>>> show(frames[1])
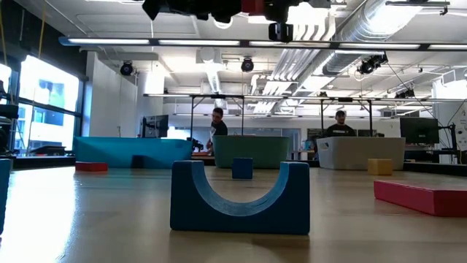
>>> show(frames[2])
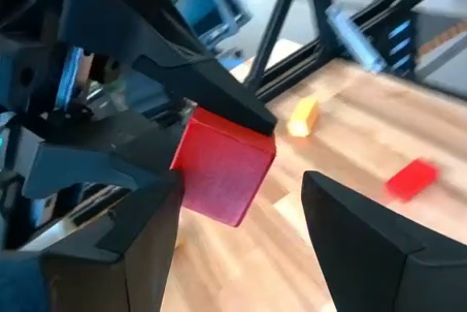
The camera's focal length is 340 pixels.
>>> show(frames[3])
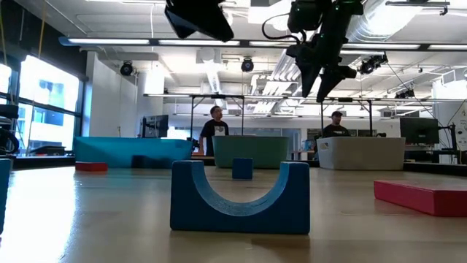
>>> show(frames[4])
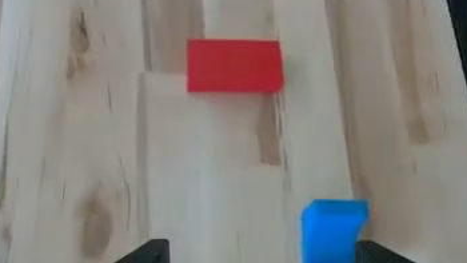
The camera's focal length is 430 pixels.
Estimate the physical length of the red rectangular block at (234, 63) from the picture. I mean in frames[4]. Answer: about 6.0 cm
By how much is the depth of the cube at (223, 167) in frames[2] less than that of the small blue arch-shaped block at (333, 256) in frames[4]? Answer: 12.4 cm
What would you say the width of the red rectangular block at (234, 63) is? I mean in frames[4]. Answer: about 3.4 cm
